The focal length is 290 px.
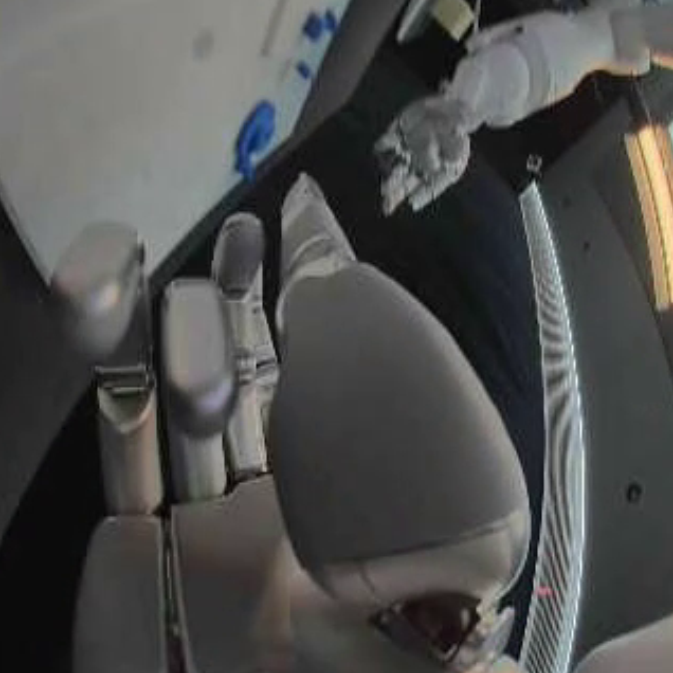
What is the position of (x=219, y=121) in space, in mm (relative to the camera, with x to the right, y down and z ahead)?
(-102, -149, 206)

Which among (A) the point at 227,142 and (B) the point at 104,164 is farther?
(A) the point at 227,142

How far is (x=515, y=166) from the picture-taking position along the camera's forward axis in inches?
91.62

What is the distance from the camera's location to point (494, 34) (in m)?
0.261

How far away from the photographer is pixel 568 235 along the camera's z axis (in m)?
1.841

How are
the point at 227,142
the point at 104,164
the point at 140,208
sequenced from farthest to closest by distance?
1. the point at 227,142
2. the point at 140,208
3. the point at 104,164

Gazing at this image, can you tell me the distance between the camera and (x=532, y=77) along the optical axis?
25.2cm

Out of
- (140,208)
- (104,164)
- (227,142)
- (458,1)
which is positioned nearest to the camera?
(104,164)

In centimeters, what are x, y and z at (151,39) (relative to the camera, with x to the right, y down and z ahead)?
(-9.2, -11.7, 9.1)

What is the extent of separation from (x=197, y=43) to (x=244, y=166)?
17.8cm

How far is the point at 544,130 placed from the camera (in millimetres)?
1992

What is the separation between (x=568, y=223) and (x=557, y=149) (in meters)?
0.743

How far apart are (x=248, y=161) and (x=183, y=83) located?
0.163m

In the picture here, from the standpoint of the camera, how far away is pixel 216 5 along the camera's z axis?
0.111m

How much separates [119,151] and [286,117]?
0.964 ft

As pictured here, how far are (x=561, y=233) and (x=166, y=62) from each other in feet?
8.949

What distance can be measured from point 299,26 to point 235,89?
0.084 metres

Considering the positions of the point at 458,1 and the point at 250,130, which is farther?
the point at 458,1

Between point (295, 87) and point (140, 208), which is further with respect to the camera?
point (295, 87)

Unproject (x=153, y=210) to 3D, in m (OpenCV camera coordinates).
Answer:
(-0.153, -0.082, 0.197)

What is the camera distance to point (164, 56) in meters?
0.106

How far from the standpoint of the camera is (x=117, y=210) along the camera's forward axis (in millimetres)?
152

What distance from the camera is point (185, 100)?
147 millimetres
